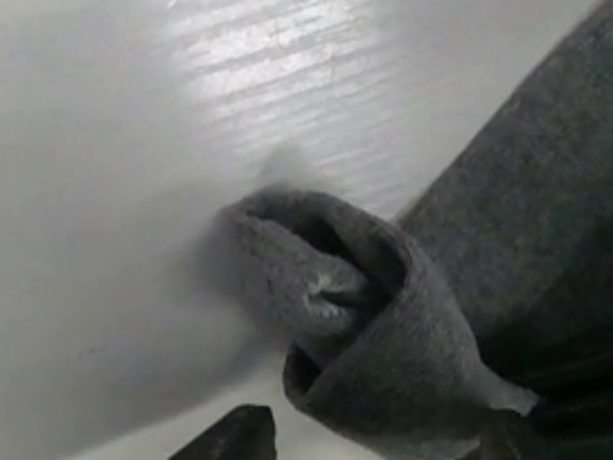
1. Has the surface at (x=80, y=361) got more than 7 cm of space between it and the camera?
Yes.
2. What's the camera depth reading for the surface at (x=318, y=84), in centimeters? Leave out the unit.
14.2
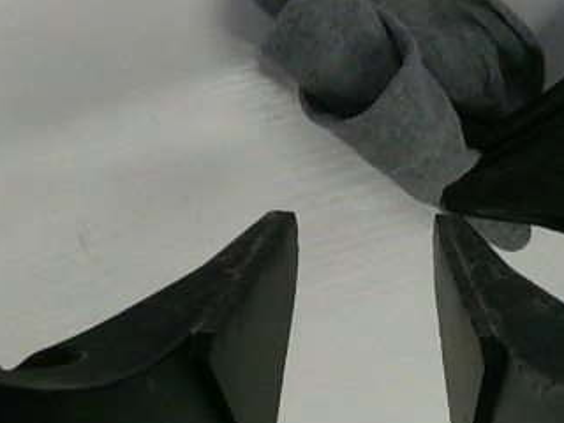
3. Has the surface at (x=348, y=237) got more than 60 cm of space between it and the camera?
No.
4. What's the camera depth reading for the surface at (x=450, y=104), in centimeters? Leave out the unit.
19.4
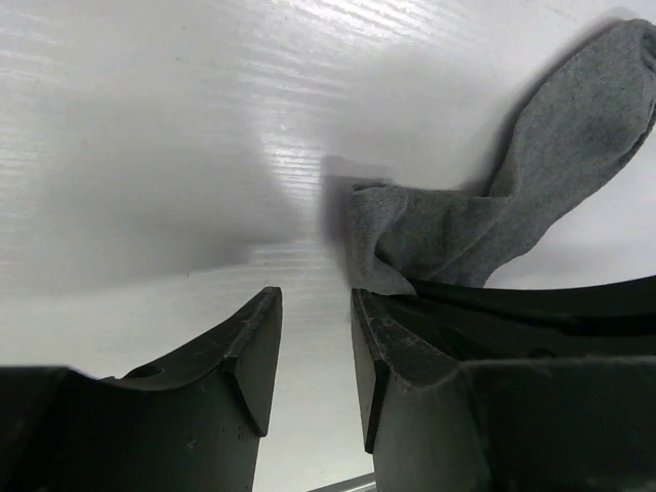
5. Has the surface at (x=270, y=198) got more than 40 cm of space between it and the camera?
No.
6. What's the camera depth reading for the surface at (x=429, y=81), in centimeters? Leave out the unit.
15.2
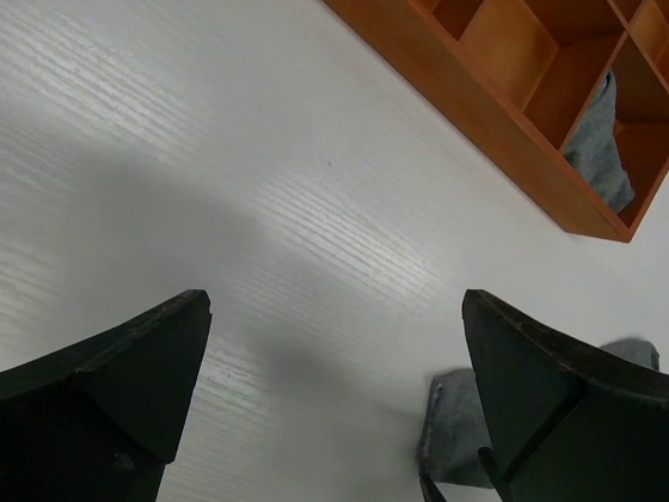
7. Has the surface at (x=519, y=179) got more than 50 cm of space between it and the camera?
No.
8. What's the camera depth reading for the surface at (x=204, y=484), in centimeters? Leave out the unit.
24.7
